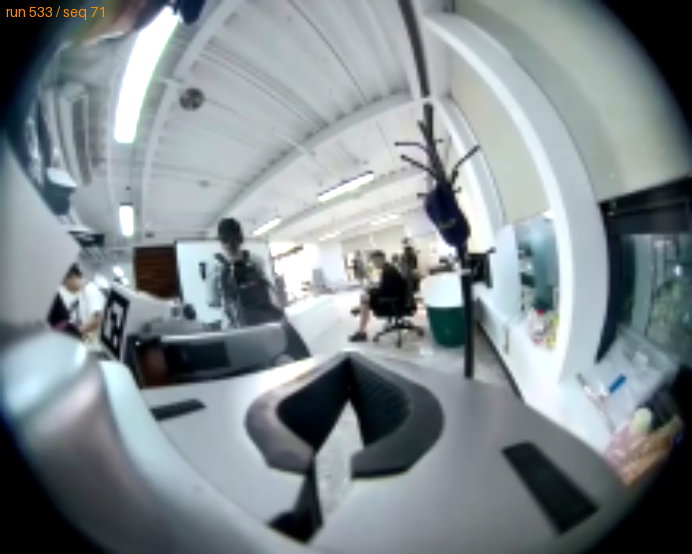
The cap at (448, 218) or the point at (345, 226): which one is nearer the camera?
The cap at (448, 218)
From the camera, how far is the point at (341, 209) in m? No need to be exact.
4.7 m
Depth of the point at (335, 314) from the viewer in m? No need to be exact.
3.6 m
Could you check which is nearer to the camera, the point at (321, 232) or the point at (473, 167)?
The point at (473, 167)
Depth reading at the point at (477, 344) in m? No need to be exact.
1.5 m
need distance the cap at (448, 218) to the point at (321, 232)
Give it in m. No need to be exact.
4.7 m
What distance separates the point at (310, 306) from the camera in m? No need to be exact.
2.9 m
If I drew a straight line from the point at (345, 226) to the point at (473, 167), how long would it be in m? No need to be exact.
3.9 m
